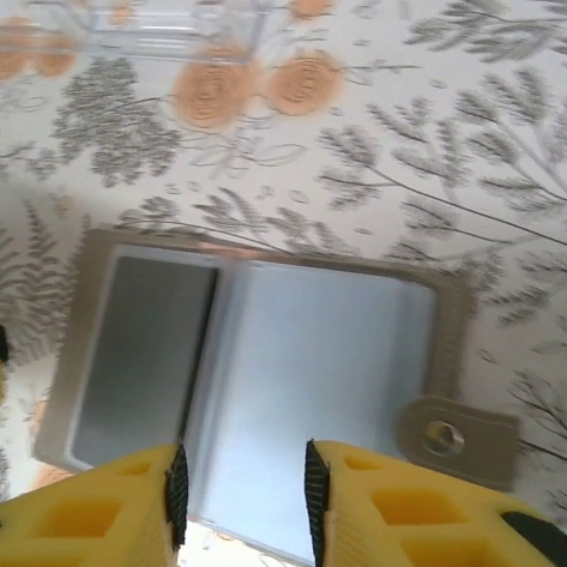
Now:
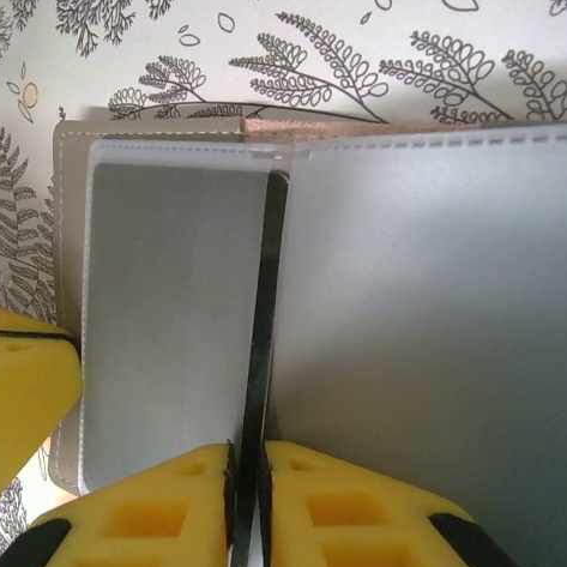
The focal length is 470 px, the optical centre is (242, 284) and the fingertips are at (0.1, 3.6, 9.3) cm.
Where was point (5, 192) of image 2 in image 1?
[34, 259]
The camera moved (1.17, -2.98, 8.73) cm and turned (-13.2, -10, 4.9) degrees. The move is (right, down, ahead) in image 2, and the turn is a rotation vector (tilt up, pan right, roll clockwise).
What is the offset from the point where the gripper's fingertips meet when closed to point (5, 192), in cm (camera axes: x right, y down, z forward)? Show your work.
In image 1: (34, 259)
Lens distortion: small
Corrected for the turn = (34, 259) rotated by (13.2, 10, -4.9) degrees = (115, 166)
Shift in x = 115 - 5 = 110 px
Pixels from centre = 115 - 242 = -127 px
Depth = (focal length × move right - pixels from centre × move ahead) / shift = (470 × 1.17 - (-127) × 8.73) / 110 = (549.9 - (-1108.71)) / 110 = 1658.61 / 110 = 15.1 cm
Right of the camera = (x - centre x) × depth / focal length = (5 - 242) × 15.1 / 470 = -7.6 cm
Down from the camera = (y - centre y) × depth / focal length = (192 - 284) × 15.1 / 470 = -3.0 cm
From the fingertips = (right, down, depth) - fingertips = (-7.6, -3.0, 15.1) - (0.1, 3.6, 9.3) = (-7.7, -6.6, 5.8) cm
Between the fingers? no
